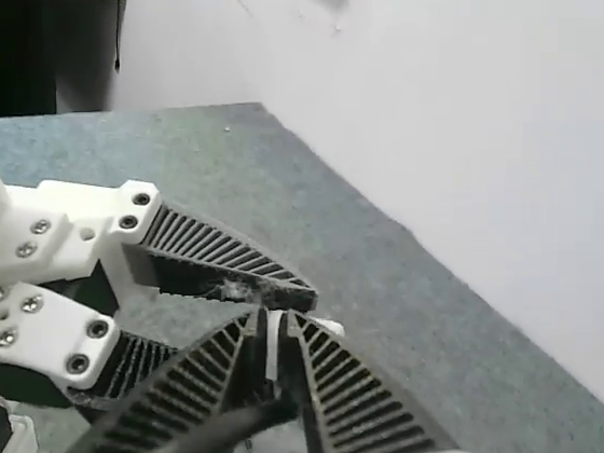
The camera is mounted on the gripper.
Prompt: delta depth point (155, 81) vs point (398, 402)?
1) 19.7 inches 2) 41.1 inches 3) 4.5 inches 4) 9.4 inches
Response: 2) 41.1 inches

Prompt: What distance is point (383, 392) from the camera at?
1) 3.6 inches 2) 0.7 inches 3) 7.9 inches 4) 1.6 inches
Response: 1) 3.6 inches

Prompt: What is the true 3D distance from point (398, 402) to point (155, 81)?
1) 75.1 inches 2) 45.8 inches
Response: 2) 45.8 inches

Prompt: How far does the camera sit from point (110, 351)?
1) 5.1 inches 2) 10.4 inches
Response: 1) 5.1 inches

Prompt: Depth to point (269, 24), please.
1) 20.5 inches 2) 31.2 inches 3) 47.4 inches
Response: 2) 31.2 inches

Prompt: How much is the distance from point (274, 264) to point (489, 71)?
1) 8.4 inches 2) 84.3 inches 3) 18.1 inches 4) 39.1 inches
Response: 3) 18.1 inches

